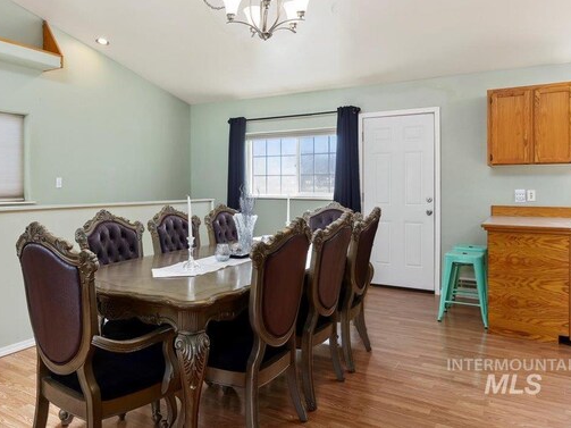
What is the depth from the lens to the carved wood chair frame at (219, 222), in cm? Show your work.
Edges: (220, 204), (220, 243)
True size across the view ≈ 33.0 cm
Apparent size = 243 − 204 = 39 px
Focal length ≈ 440 px
Depth = focal length × true size / apparent size = 440 × 33.0 / 39 = 372.3 cm
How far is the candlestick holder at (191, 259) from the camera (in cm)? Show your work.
Edges: (193, 236), (188, 270)
True size across the view ≈ 20.0 cm
Apparent size = √((193 − 188)² + (270 − 236)²) = 34 px
Depth = focal length × true size / apparent size = 440 × 20.0 / 34 = 258.8 cm
